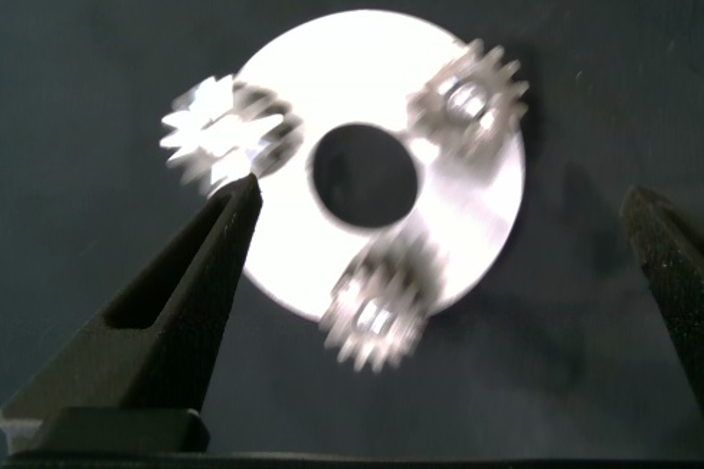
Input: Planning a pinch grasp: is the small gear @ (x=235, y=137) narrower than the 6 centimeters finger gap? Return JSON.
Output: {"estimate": true}
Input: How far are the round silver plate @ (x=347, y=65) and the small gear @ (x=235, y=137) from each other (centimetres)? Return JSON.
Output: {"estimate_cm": 5.3}
